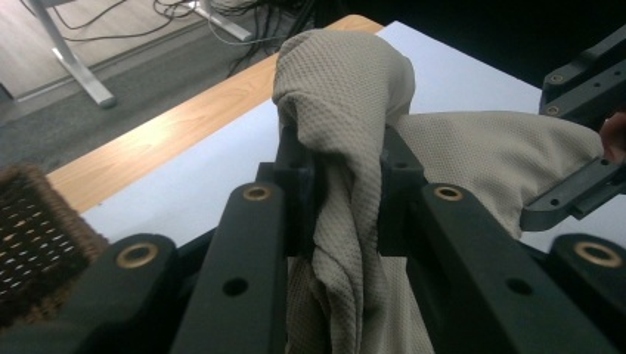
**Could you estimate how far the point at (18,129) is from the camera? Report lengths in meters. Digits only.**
1.278

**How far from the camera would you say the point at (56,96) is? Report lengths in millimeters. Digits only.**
1407

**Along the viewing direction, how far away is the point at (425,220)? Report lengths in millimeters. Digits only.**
74

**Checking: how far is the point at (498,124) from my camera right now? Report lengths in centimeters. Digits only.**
15.0

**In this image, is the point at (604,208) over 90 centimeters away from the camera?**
no

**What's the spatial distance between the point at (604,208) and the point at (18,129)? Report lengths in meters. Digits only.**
1.794

